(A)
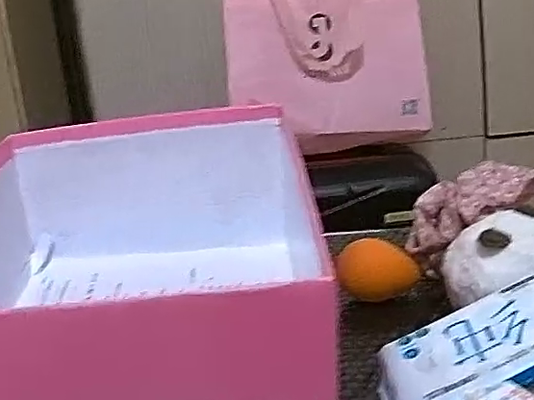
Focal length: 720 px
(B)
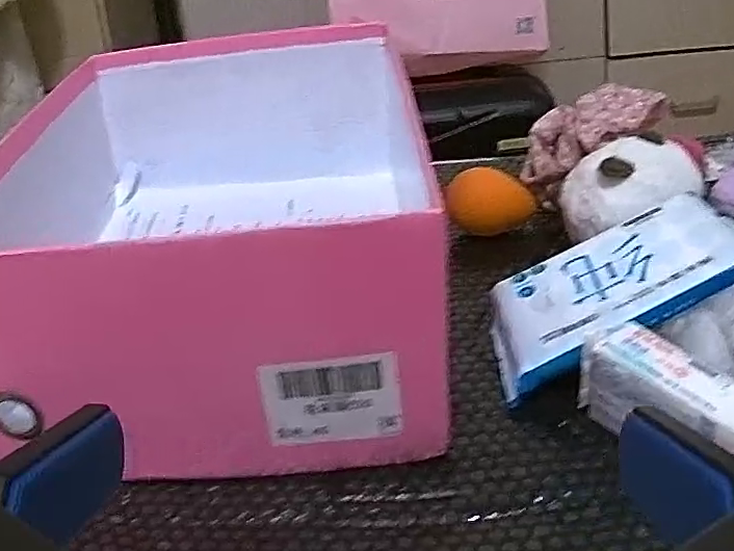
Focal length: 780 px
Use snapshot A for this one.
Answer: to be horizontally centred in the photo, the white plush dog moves left.
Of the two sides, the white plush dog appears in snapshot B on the right.
